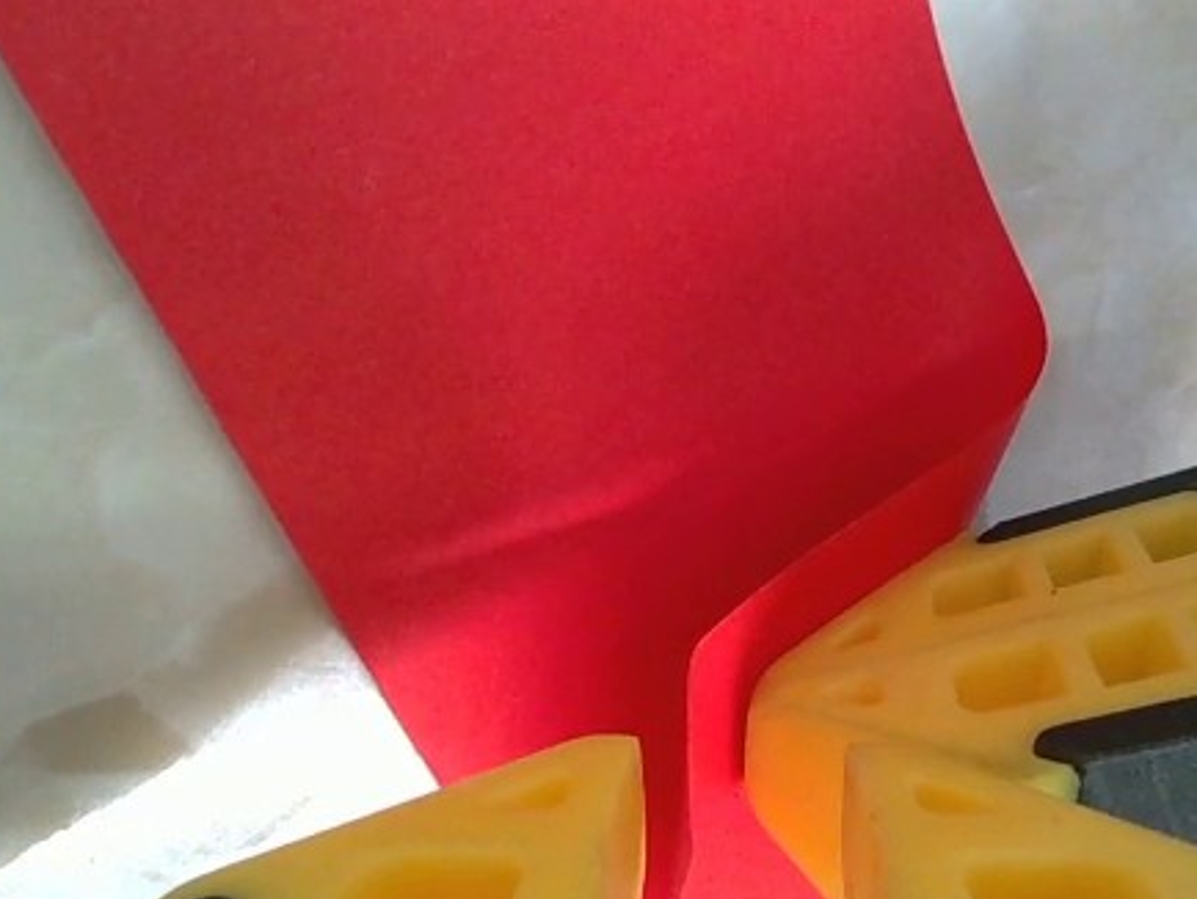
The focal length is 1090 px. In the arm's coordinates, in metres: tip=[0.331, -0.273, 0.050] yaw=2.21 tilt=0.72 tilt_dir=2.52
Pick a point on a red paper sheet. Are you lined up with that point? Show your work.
Red paper sheet: at (484, 73)
Spot straight below the gripper: (548, 648)
Offset right in the image ≈ -0.003 m
Offset up in the image ≈ 0.061 m
Image right, in the arm's axes = (cos(yaw), sin(yaw)) = (cos(2.21), sin(2.21)) = (-0.597, 0.803)
Image up, in the arm's axes = (-sin(yaw), cos(yaw)) = (-0.803, -0.597)
Move = offset right × image right + offset up × image up = -0.003 × (-0.597, 0.803) + 0.061 × (-0.803, -0.597) = (-0.047, -0.039) m
New position = tip + move = (0.331, -0.273) + (-0.047, -0.039) = (0.284, -0.312) m
Distance to move = √((-0.047)² + (-0.039)²) = 0.061 m
Lined up (within 0.02 m)? 0.061 ≥ 0.02, so no
